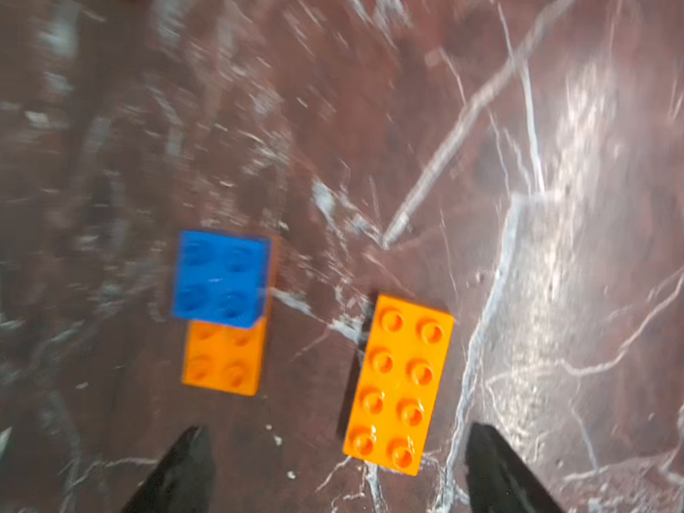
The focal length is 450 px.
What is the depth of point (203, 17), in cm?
20.5
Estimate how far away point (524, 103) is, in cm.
19.4
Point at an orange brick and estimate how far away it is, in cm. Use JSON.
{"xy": [408, 343], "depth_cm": 18.7}
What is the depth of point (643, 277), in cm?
18.9
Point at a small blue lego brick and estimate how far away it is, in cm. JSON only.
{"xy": [220, 284], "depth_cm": 17.4}
